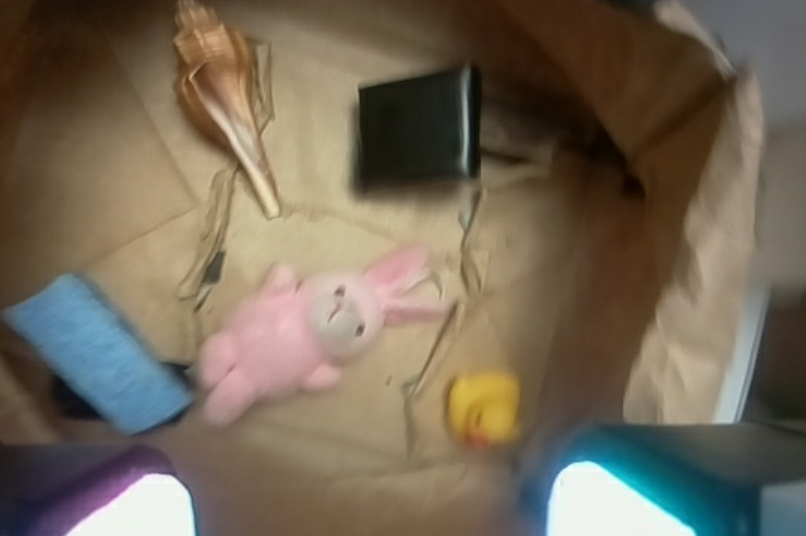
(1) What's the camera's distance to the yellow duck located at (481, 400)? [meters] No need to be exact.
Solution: 0.21 m.
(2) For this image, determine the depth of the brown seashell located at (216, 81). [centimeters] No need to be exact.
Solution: 18 cm.
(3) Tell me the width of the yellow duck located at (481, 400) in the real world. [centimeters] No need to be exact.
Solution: 3 cm.
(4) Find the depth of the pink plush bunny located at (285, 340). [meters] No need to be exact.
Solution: 0.18 m.
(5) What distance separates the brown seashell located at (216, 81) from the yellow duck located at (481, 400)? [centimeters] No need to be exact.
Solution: 17 cm.
